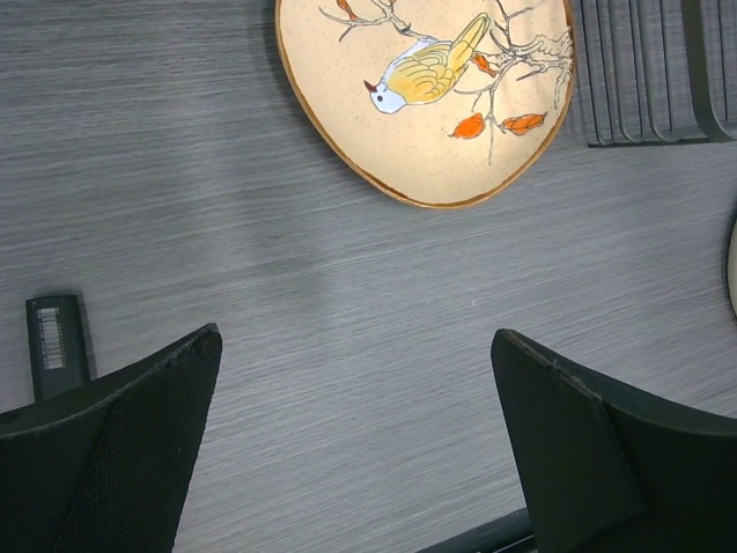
[INFO] the spot at pixel (61, 197) distance from viewpoint (m): 0.25
[INFO] range to the spot at pixel (236, 414) (m): 0.28
[INFO] line length the spot at pixel (553, 420) to the spot at pixel (61, 197) (m): 0.27
[INFO] measured depth of the spot at pixel (272, 207) (m): 0.28
